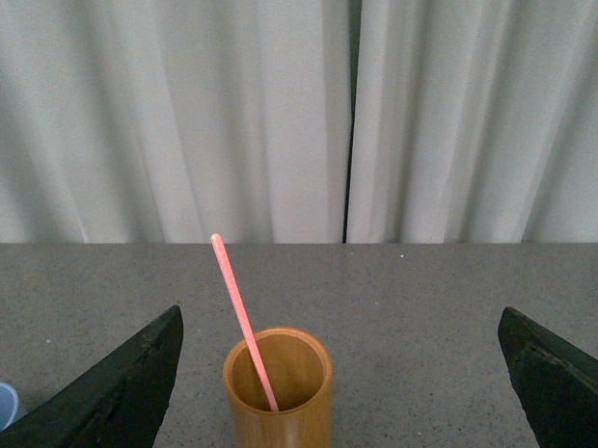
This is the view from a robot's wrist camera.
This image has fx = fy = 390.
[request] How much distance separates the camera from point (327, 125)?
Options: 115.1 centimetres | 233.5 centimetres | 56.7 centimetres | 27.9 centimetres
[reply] 56.7 centimetres
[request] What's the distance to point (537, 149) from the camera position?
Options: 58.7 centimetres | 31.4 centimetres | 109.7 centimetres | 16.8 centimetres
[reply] 58.7 centimetres
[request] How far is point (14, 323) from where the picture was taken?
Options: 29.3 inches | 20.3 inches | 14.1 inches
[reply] 20.3 inches
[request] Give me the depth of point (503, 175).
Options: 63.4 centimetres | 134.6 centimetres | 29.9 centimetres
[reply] 63.4 centimetres
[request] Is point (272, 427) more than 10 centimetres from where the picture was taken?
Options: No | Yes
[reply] Yes
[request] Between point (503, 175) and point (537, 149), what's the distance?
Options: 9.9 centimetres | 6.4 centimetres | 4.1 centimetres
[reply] 6.4 centimetres
